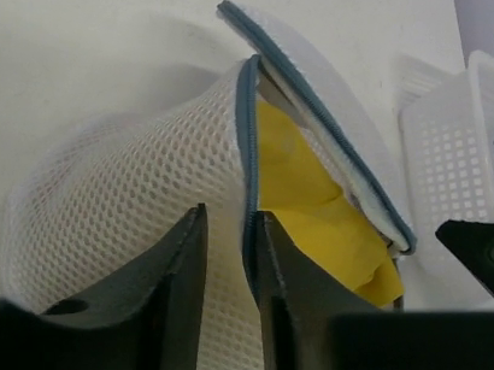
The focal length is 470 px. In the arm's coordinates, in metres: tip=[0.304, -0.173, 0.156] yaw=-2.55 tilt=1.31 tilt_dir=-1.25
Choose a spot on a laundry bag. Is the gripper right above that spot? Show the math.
Laundry bag: at (105, 194)
Going straight down, the gripper lands at: (231, 218)
Offset right in the picture ≈ -0.016 m
Offset up in the picture ≈ 0.013 m
Picture right, in the arm's axes = (cos(yaw), sin(yaw)) = (cos(-2.55), sin(-2.55)) = (-0.830, -0.558)
Picture up, in the arm's axes = (-sin(yaw), cos(yaw)) = (0.558, -0.830)
Move = offset right × picture right + offset up × picture up = -0.016 × (-0.830, -0.558) + 0.013 × (0.558, -0.830) = (0.021, -0.002) m
Goal = tip + move = (0.304, -0.173) + (0.021, -0.002) = (0.325, -0.175) m
Distance to move = √(0.021² + (-0.002)²) = 0.021 m
Lined up (within 0.02 m)? 0.021 ≥ 0.02, so no
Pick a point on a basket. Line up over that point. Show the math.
Basket: at (481, 135)
Going straight down, the gripper lands at: (231, 218)
Offset right in the picture ≈ 0.350 m
Offset up in the picture ≈ 0.137 m
Picture right, in the arm's axes = (cos(yaw), sin(yaw)) = (cos(-2.55), sin(-2.55)) = (-0.830, -0.558)
Picture up, in the arm's axes = (-sin(yaw), cos(yaw)) = (0.558, -0.830)
Move = offset right × picture right + offset up × picture up = 0.350 × (-0.830, -0.558) + 0.137 × (0.558, -0.830) = (-0.214, -0.309) m
Goal = tip + move = (0.304, -0.173) + (-0.214, -0.309) = (0.090, -0.482) m
Distance to move = √((-0.214)² + (-0.309)²) = 0.376 m
Lined up before the move (within 0.02 m)? 0.376 ≥ 0.02, so no
